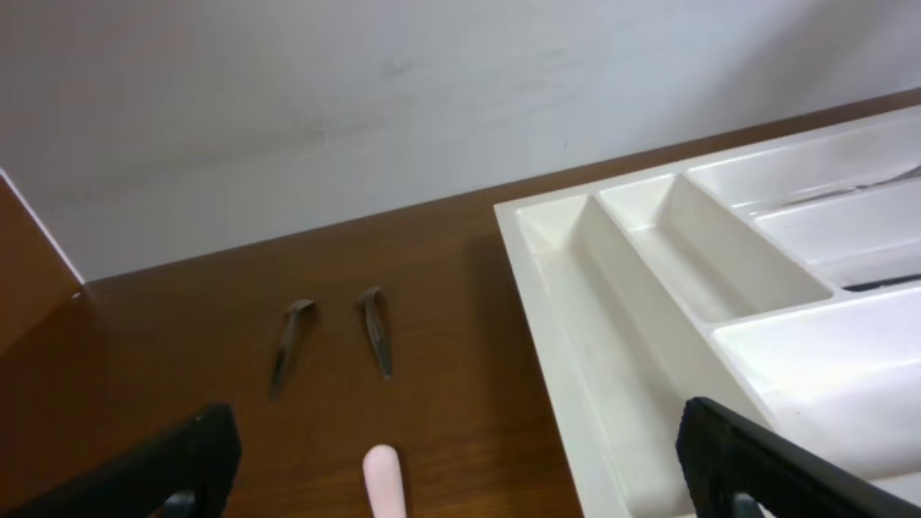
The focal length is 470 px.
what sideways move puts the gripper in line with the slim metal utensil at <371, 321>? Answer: 80 mm to the left to line up with the slim metal utensil at <371, 321>.
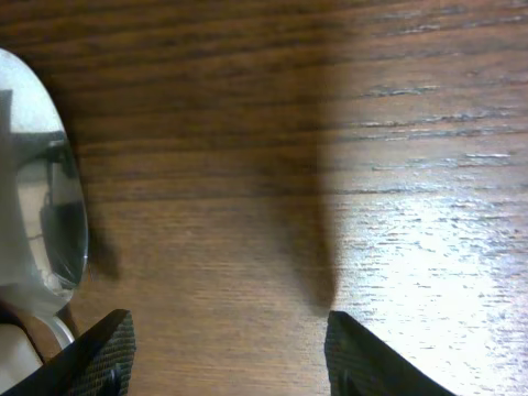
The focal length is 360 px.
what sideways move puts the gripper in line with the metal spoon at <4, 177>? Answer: 50 mm to the left to line up with the metal spoon at <4, 177>.
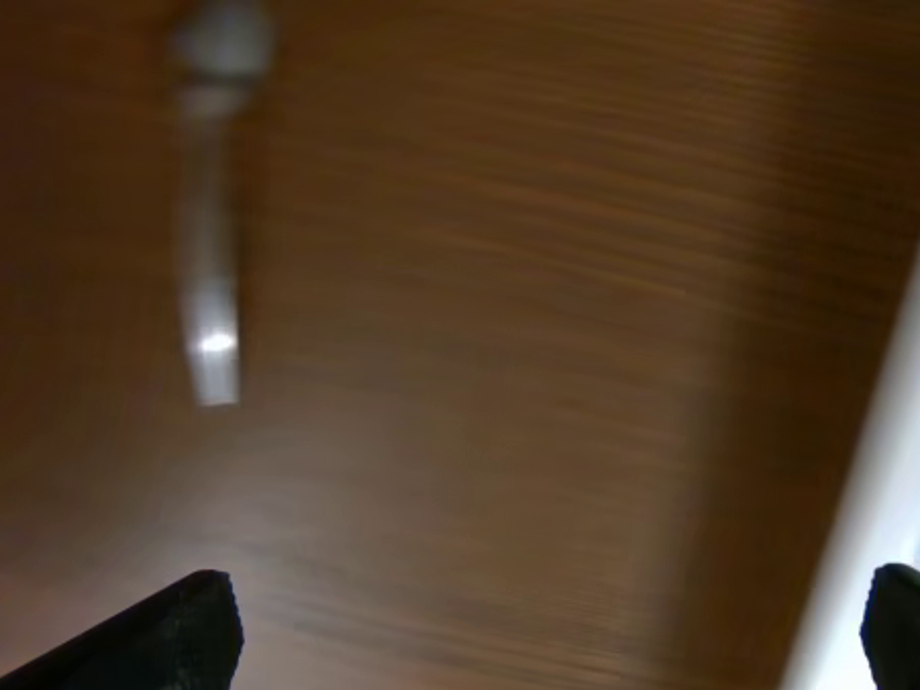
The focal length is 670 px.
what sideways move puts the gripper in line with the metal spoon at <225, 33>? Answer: 102 mm to the left to line up with the metal spoon at <225, 33>.
